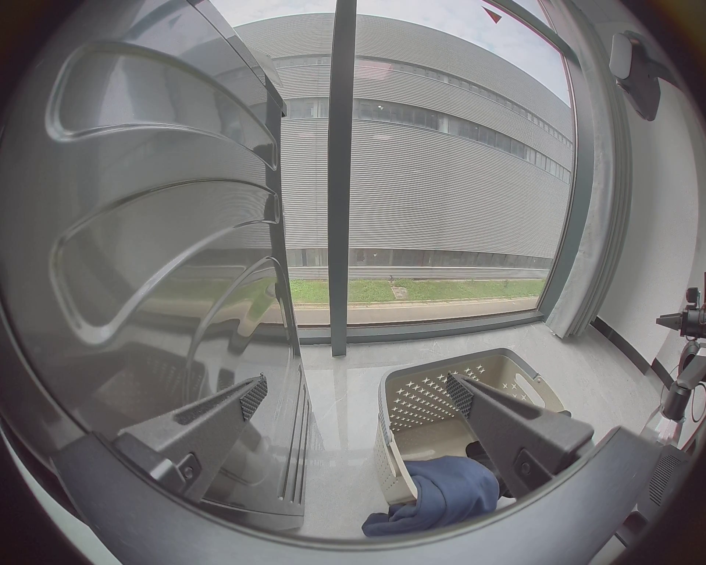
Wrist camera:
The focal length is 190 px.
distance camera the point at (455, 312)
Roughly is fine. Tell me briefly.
The distance between the lens and the point at (455, 312) is 100 centimetres.

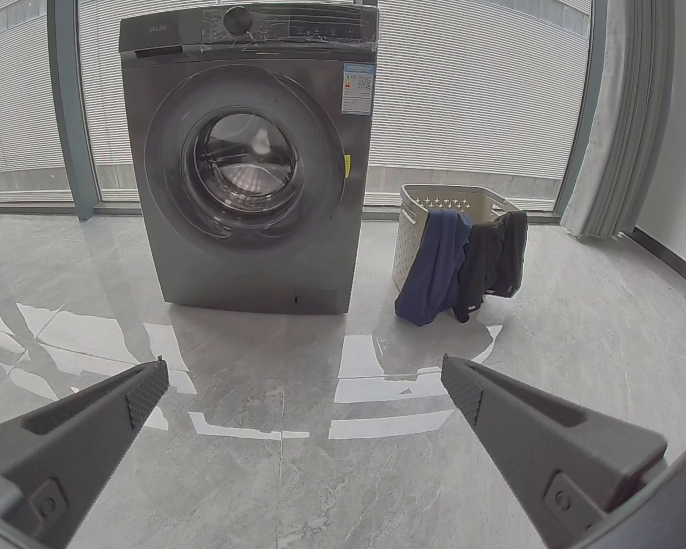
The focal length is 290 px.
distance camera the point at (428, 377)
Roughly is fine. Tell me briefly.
The distance between the lens and the point at (428, 377) is 78 centimetres.

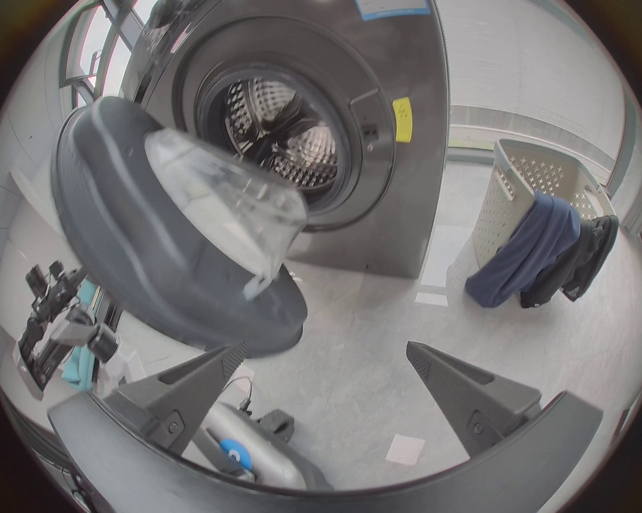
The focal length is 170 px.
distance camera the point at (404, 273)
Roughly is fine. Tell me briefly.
The distance between the lens and the point at (404, 273) is 50 centimetres.

